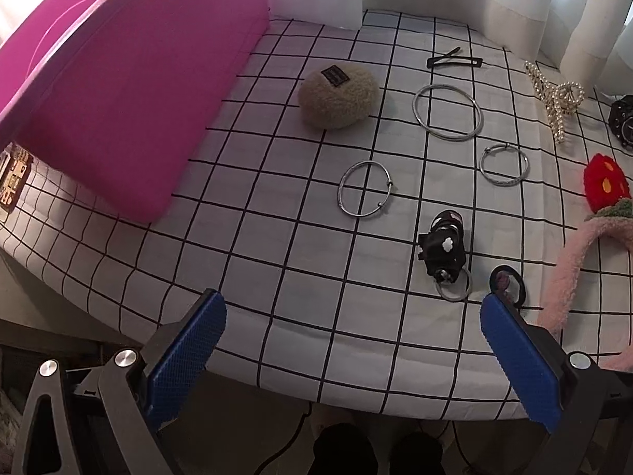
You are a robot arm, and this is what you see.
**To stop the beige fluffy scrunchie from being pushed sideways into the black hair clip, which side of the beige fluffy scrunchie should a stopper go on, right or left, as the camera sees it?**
Right

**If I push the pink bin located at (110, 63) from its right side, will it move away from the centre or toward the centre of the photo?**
Away from the centre

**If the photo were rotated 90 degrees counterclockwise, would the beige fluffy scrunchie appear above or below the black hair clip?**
Below

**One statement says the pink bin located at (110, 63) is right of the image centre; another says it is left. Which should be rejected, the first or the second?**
The first

